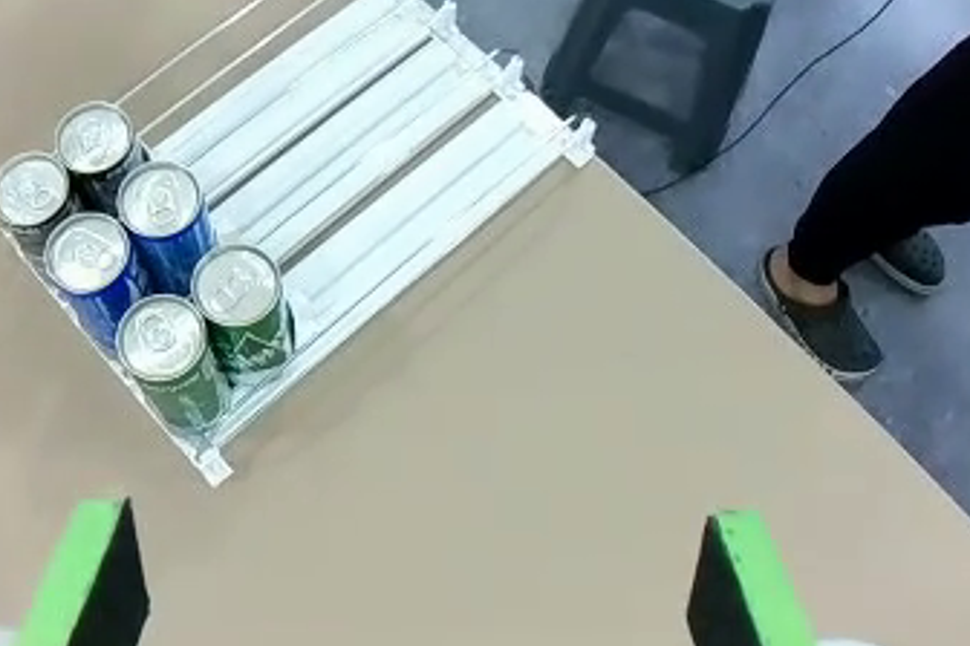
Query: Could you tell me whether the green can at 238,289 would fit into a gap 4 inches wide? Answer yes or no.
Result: Yes.
